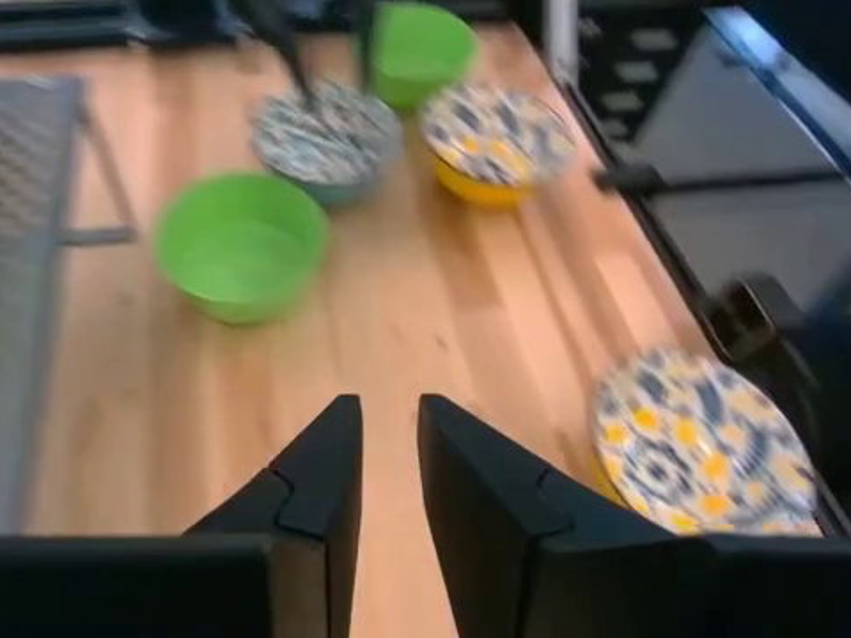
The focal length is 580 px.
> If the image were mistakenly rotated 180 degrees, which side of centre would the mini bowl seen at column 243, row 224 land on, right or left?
Right
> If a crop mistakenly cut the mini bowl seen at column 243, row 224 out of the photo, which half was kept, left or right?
Right
